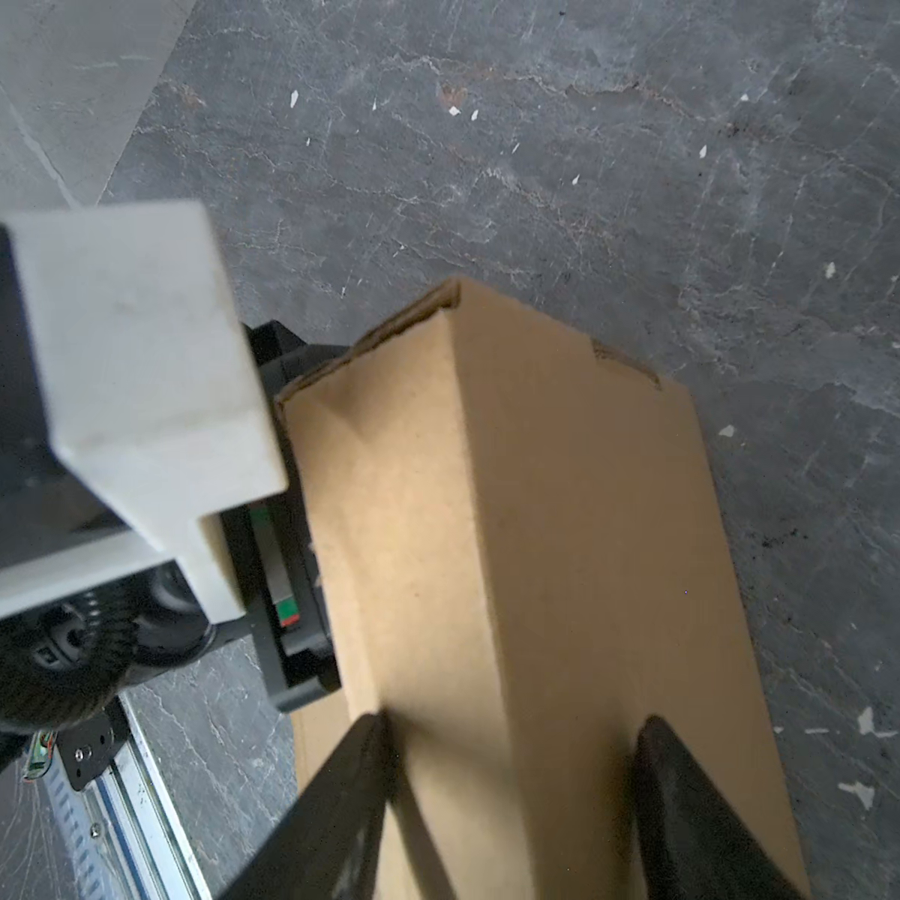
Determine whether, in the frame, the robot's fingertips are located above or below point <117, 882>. above
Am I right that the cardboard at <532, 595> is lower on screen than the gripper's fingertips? no
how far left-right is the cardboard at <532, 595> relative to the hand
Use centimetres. right: 0.4
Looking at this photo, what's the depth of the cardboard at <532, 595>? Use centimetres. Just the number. 8.6
